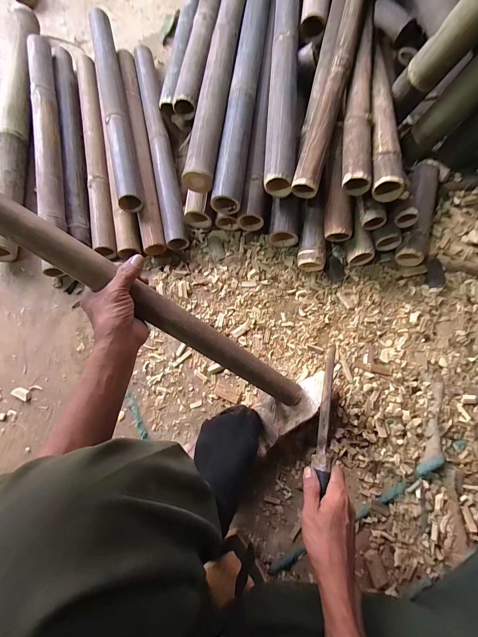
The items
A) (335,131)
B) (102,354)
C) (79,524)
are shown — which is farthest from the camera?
(335,131)

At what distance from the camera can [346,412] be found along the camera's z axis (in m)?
0.591

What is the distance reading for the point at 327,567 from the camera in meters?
0.370

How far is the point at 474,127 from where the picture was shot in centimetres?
65.0

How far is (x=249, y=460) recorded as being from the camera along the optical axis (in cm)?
50.8

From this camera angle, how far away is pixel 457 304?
2.109ft

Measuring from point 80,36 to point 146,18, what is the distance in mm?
219

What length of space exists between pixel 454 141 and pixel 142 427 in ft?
3.126

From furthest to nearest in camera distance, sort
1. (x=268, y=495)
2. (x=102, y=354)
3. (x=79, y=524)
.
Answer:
(x=268, y=495) > (x=102, y=354) > (x=79, y=524)

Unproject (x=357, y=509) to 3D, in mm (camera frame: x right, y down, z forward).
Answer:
(222, 358, 552)

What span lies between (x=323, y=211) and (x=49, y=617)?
68.7 cm

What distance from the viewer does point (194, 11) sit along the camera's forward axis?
843 millimetres

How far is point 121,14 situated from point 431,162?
3.544 ft

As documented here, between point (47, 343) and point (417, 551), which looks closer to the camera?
point (417, 551)

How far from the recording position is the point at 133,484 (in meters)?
0.183

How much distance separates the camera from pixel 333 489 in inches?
16.98

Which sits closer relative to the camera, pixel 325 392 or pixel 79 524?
pixel 79 524

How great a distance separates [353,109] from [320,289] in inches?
14.82

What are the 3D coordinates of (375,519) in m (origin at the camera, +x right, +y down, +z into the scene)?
(0.254, 0.374, 0.547)

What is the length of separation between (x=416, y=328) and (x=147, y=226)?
2.093 ft

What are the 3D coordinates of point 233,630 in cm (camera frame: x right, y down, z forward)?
(-0.6, 33.1, 31.2)

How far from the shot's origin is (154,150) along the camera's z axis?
740mm

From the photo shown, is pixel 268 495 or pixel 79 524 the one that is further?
pixel 268 495
